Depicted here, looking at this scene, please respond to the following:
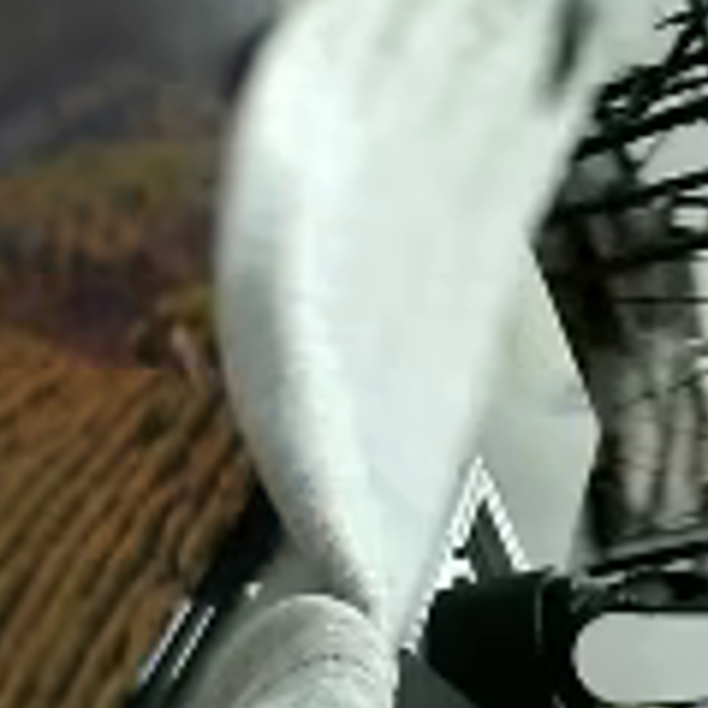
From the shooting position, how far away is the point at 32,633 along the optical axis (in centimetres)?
54.4

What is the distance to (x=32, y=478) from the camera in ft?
1.86

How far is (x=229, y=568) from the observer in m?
0.69

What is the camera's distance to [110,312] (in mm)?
646

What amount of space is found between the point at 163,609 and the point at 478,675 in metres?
0.23

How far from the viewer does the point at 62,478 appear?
0.58m

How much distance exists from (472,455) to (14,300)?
1.593ft

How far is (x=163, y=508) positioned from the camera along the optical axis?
65.0cm

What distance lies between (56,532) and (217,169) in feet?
0.86

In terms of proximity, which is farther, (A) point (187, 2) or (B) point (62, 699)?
(A) point (187, 2)

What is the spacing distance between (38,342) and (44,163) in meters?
0.08

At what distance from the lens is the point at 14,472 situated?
557mm

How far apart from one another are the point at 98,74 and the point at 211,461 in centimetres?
19.0

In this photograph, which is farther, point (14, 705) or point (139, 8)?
point (139, 8)

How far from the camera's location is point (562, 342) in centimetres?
128.6

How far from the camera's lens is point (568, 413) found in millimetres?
1250

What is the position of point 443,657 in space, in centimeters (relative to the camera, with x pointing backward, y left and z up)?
(-80.6, -5.1, -17.4)

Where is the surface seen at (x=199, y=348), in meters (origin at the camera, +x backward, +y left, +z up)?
(-0.713, 0.077, 0.003)

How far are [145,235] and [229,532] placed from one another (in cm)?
15.0

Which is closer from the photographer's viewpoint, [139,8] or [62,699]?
[62,699]

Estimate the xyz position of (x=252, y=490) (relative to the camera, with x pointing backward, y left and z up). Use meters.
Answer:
(-0.735, 0.052, -0.071)
